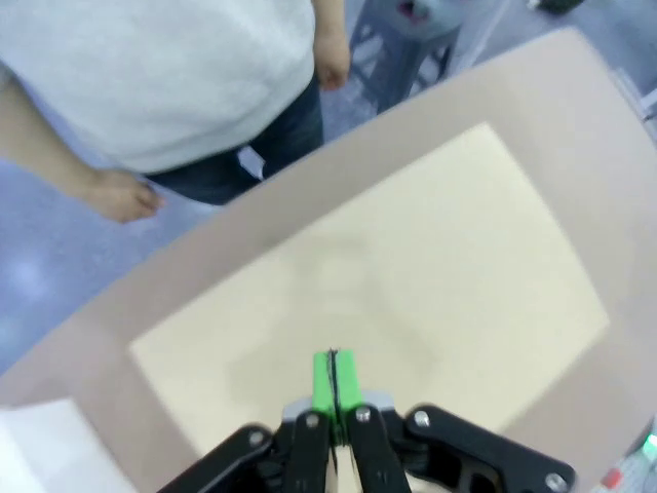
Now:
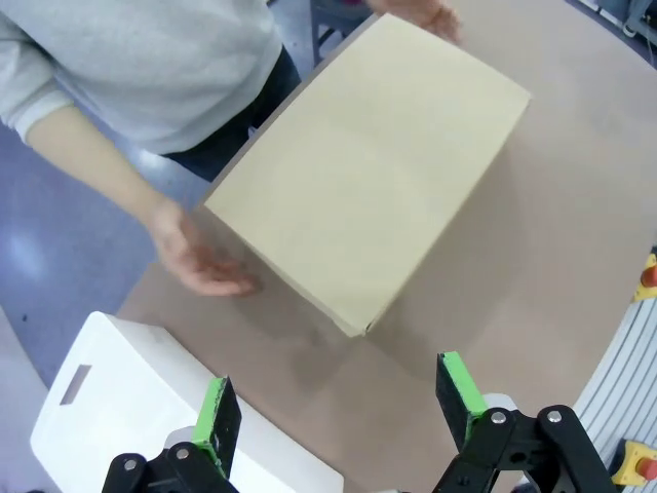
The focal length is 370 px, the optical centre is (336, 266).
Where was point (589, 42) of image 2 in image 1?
out of view
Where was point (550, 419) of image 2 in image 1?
on the gripper
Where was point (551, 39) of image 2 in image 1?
[633, 197]
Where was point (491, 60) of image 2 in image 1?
[564, 205]
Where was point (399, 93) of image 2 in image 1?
[457, 279]
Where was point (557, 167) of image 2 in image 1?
[576, 370]
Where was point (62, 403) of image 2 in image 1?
out of view
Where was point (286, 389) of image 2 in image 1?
out of view
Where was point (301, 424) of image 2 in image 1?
out of view
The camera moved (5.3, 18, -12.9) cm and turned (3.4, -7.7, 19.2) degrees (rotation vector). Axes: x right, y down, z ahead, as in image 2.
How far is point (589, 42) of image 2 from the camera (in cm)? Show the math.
In image 1: out of view, so can't triangulate
Depth by eye ≈ 48.8 cm
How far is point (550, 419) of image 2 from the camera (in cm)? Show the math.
In image 1: it moves with the camera, so can't triangulate
Depth by eye ≈ 8.8 cm
